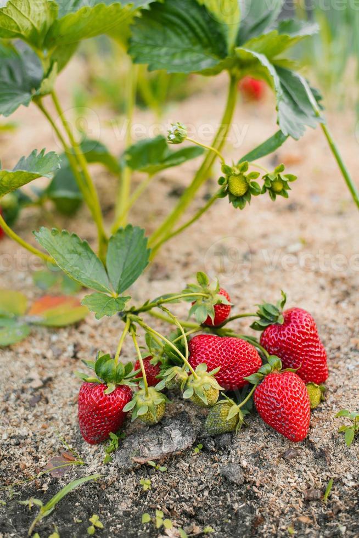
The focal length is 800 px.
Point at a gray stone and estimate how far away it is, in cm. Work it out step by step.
Pixel: (157, 441)
Endpoints: (116, 460), (197, 425)
Span in pixels = sqrt((197 - 116)^2 + (460 - 425)^2) = 88 px
Actual span: about 4.1 cm
Depth = focal length * actual span / span in pixels = 800 * 4.1 / 88 = 37.3 cm
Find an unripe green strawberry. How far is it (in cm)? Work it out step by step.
Pixel: (220, 420)
Endpoints: (208, 433), (231, 404)
Span in pixels = sqrt((231 - 208)^2 + (433 - 404)^2) = 37 px
Actual span: about 1.7 cm
Depth = focal length * actual span / span in pixels = 800 * 1.7 / 37 = 36.8 cm
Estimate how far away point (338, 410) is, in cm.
37.8
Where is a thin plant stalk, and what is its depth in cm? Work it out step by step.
Pixel: (203, 168)
Endpoints: (152, 246), (236, 78)
Span in pixels = sqrt((236 - 152)^2 + (246 - 78)^2) = 188 px
Actual span: about 10.9 cm
Depth = focal length * actual span / span in pixels = 800 * 10.9 / 188 = 46.4 cm
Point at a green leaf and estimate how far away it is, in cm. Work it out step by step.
Pixel: (157, 155)
Endpoints: (125, 157), (202, 152)
Span in pixels = sqrt((202 - 125)^2 + (157 - 152)^2) = 77 px
Actual span: about 4.7 cm
Depth = focal length * actual span / span in pixels = 800 * 4.7 / 77 = 48.8 cm
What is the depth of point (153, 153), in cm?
48.6
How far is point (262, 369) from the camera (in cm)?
36.7
